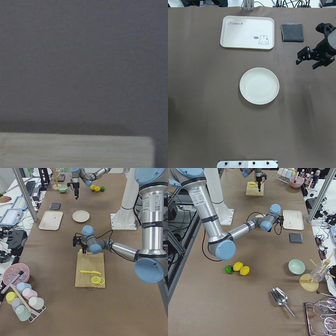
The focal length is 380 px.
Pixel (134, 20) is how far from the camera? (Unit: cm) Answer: 22.4 centimeters
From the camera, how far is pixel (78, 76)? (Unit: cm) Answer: 21.2 centimeters
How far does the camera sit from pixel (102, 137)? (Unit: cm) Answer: 19.4 centimeters
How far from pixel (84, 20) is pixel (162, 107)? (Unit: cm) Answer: 6.7 centimeters
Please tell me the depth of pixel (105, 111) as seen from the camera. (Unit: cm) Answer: 21.3 centimeters
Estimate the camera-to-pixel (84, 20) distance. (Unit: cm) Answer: 21.7 centimeters
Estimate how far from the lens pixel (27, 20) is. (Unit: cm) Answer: 20.9 centimeters
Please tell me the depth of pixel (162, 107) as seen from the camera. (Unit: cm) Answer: 22.1 centimeters
